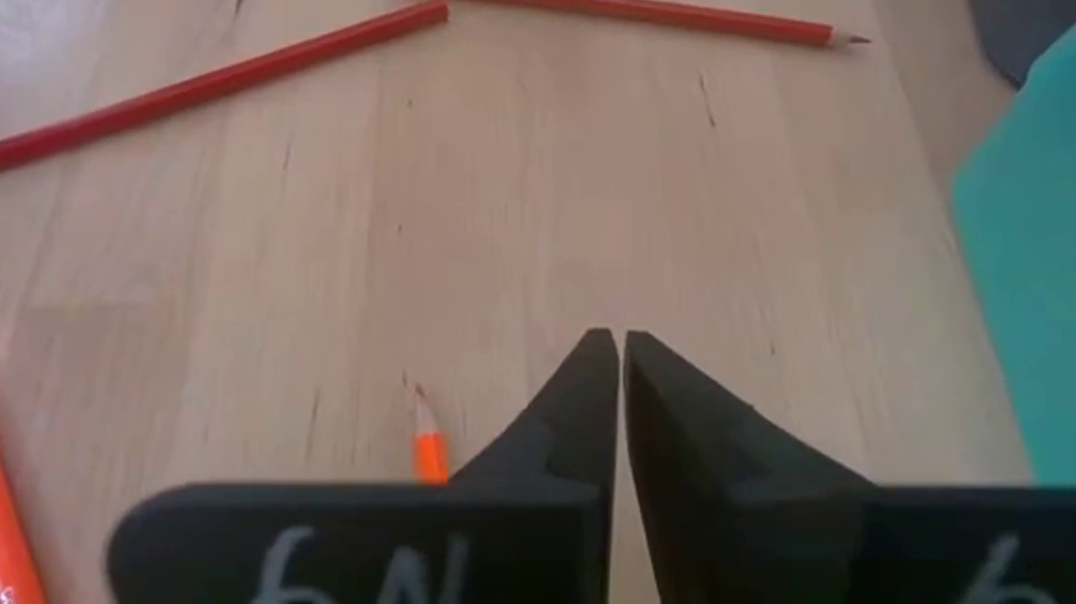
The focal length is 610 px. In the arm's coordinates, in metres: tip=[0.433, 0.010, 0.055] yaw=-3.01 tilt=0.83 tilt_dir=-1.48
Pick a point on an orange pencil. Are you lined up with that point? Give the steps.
Orange pencil: at (15, 575)
Where the gripper would land if it went straight down: (594, 437)
Error right in the picture ~ -0.139 m
Error up in the picture ~ -0.035 m
Picture right, in the arm's axes = (cos(yaw), sin(yaw)) = (cos(-3.01), sin(-3.01)) = (-0.991, -0.131)
Picture up, in the arm's axes = (-sin(yaw), cos(yaw)) = (0.131, -0.991)
Move = error right * picture right + error up * picture up = -0.139 * (-0.991, -0.131) + (-0.035) * (0.131, -0.991) = (0.133, 0.053) m
Goal = tip + move = (0.433, 0.010) + (0.133, 0.053) = (0.566, 0.063) m
Distance to move = sqrt(0.133**2 + 0.053**2) = 0.143 m
Lined up (within 0.02 m)? 0.143 >= 0.02, so no
